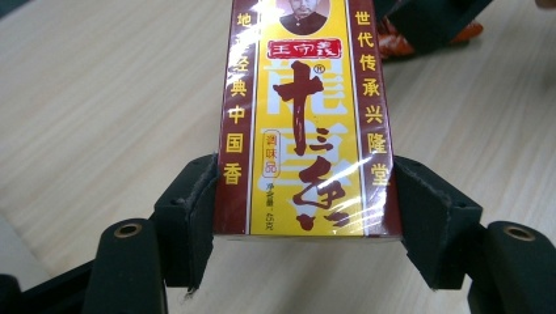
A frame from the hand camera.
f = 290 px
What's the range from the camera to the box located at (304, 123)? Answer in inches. approx. 3 inches
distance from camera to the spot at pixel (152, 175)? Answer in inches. approx. 8 inches
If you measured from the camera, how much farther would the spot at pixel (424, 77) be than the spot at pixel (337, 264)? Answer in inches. approx. 2 inches
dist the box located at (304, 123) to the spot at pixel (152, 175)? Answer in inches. approx. 6 inches
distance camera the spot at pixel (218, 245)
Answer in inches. approx. 6 inches
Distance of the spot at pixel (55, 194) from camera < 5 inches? no
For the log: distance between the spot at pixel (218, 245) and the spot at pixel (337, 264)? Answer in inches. approx. 3 inches
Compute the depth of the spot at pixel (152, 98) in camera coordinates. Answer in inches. approx. 9 inches
